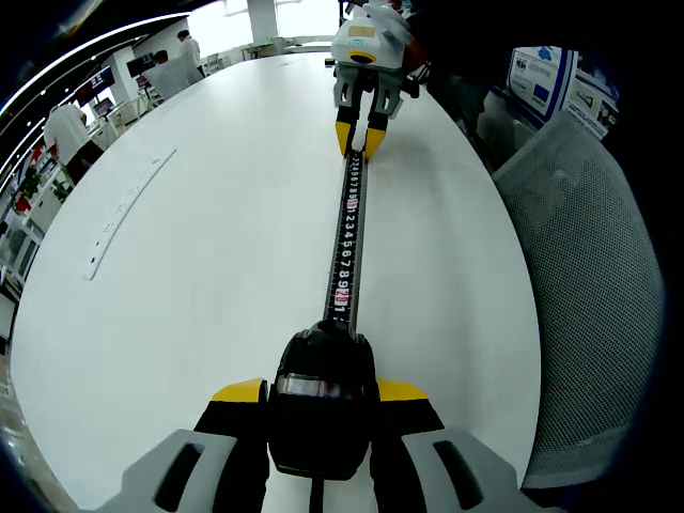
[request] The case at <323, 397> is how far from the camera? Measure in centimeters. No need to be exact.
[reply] 7cm
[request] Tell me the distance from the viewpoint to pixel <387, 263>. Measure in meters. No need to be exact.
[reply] 0.20m
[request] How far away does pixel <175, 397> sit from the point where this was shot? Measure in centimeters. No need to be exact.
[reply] 14cm
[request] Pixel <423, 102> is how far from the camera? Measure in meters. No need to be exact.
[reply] 0.42m
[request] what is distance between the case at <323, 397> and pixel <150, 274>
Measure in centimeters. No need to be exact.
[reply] 24cm
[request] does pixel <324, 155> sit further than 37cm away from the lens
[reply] no
